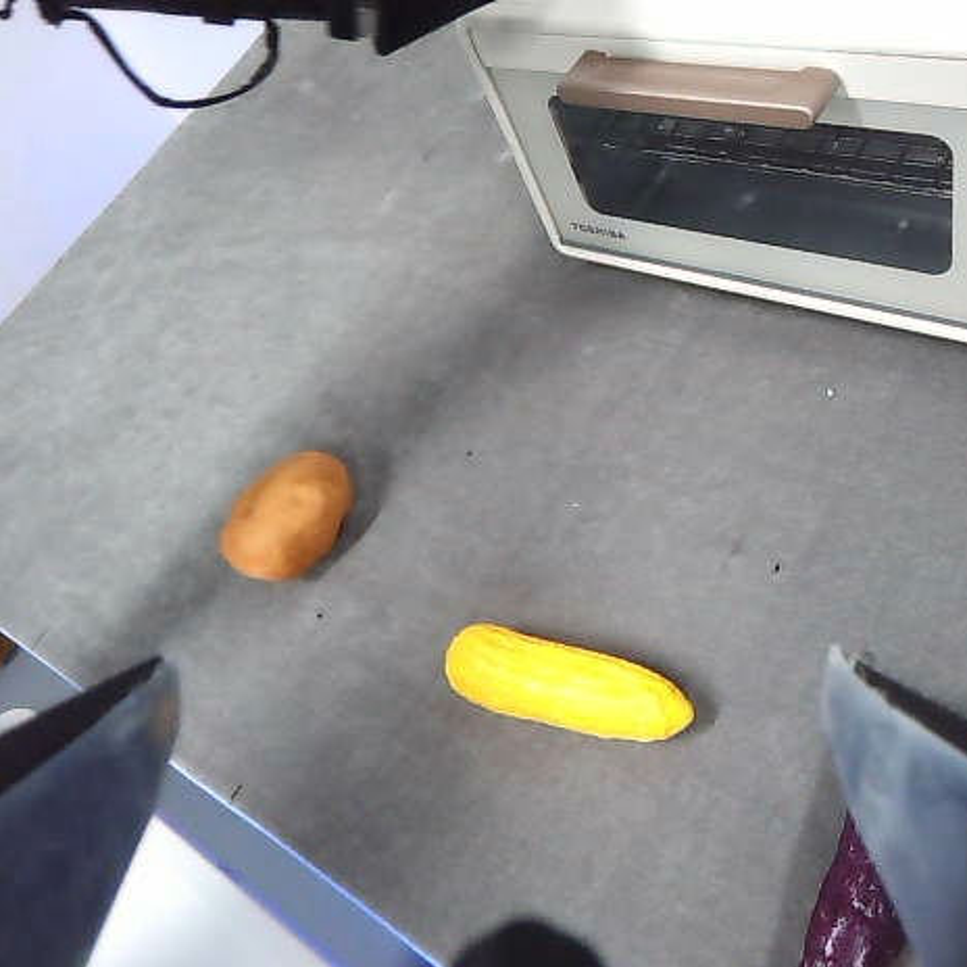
Prompt: The gripper should point straight at the eggplant at (851, 930). How far must it move in each in-plane direction?
A. 5.3 in right / 8.9 in down
B. 5.3 in left / 8.9 in up
C. 5.3 in left / 8.9 in down
D. 5.3 in right / 8.9 in up
Response: A. 5.3 in right / 8.9 in down

Prompt: Measured only along the gripper's pointing direction, how far away from the fingertips is the eggplant at (851, 930)?
A. 6.9 in
B. 52.6 in
C. 26.7 in
D. 13.5 in
Response: A. 6.9 in

